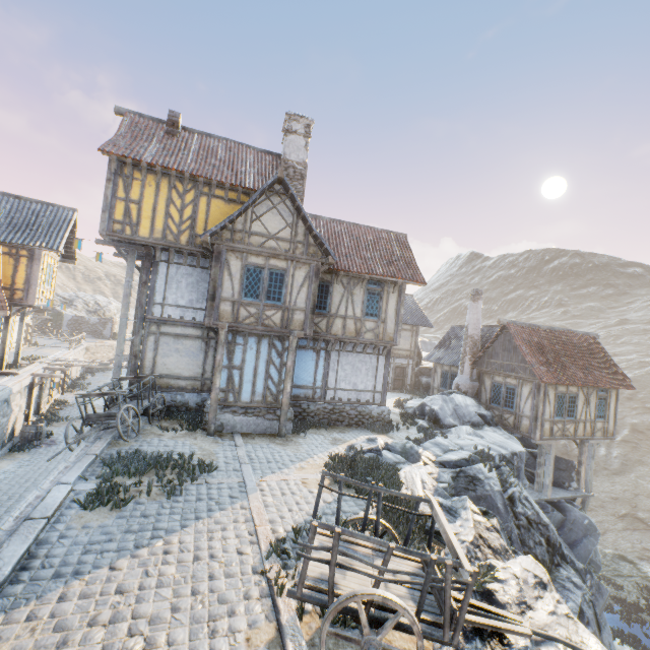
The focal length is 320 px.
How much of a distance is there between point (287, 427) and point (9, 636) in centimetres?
931

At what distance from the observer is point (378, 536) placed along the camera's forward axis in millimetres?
5238

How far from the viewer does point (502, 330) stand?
1873cm

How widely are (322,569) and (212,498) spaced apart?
13.6 ft

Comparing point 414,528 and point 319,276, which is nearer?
point 414,528

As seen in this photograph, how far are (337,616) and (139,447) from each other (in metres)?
8.03

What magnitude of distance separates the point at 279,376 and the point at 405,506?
263 inches

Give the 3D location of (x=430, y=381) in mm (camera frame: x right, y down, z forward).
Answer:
(8864, 4753, 27406)

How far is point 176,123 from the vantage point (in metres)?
14.5

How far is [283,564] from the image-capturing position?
5594 millimetres

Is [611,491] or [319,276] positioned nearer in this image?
[319,276]

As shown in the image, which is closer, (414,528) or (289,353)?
(414,528)

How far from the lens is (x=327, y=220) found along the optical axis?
1644 cm

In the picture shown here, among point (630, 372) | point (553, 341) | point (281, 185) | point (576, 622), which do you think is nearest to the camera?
point (576, 622)

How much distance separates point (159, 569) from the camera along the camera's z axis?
209 inches

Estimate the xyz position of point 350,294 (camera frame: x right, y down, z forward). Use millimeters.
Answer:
(1174, -1404, 14727)

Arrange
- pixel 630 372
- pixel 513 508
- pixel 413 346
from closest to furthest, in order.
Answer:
pixel 513 508
pixel 413 346
pixel 630 372

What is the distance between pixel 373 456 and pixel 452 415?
8.35m

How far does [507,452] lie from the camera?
13.2m

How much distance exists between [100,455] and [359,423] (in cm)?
1005

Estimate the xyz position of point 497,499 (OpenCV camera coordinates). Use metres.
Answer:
(5.25, 5.31, 9.91)

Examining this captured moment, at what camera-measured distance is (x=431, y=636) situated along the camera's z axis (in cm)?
381

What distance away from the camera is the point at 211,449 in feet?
34.6
